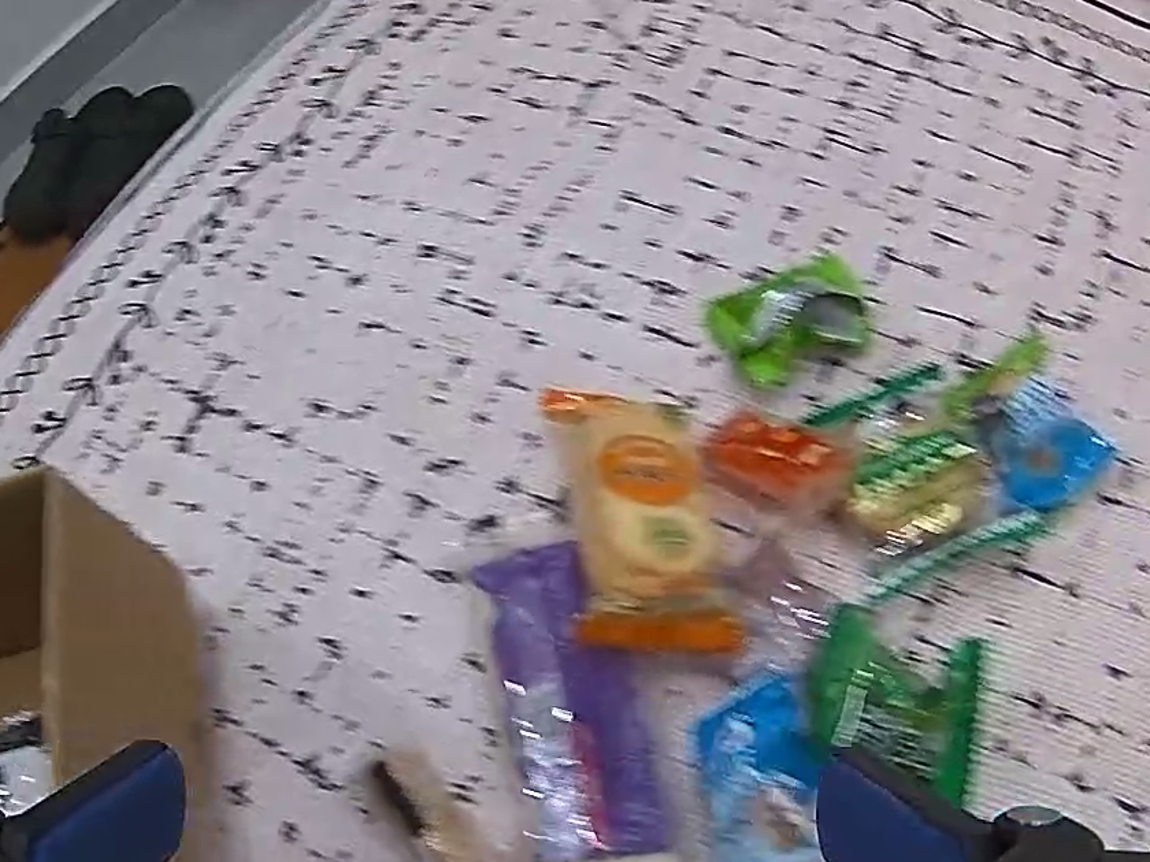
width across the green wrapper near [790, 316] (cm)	3
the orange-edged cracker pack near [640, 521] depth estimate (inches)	12
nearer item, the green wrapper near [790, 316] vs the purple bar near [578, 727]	purple bar
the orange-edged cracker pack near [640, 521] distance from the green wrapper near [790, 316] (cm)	10
